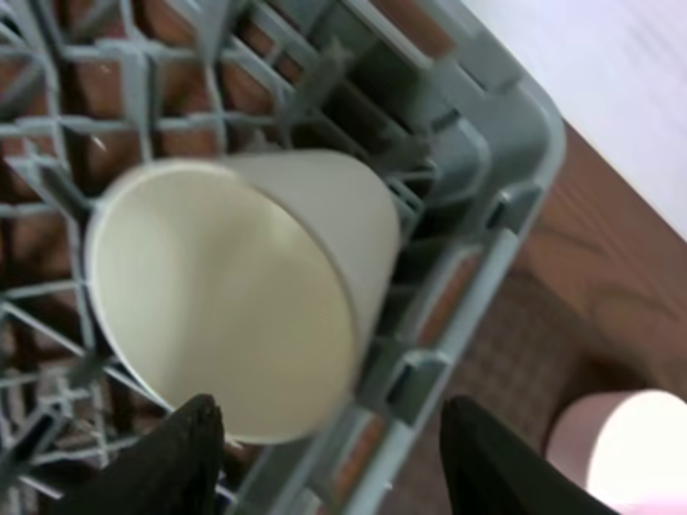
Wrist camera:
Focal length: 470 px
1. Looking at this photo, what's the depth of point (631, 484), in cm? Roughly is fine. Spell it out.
Thirty-two centimetres
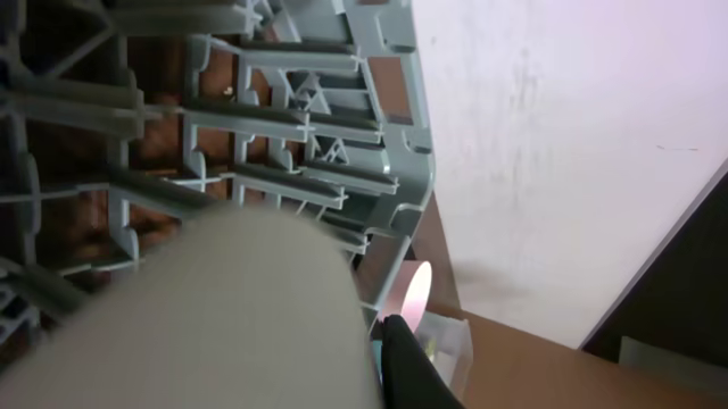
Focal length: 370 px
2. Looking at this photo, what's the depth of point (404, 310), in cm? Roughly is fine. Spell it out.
Fifty-eight centimetres
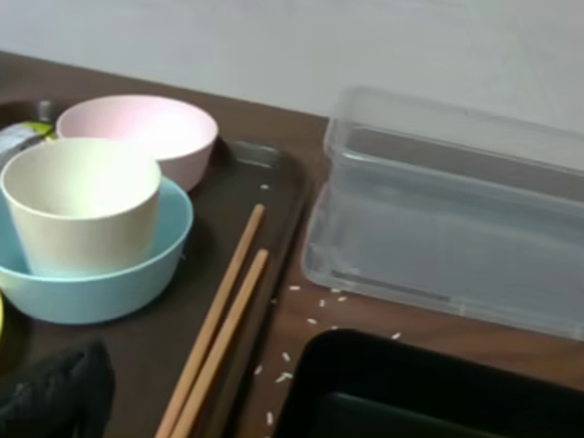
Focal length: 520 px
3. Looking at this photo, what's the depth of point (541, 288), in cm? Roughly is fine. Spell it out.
Thirty-five centimetres
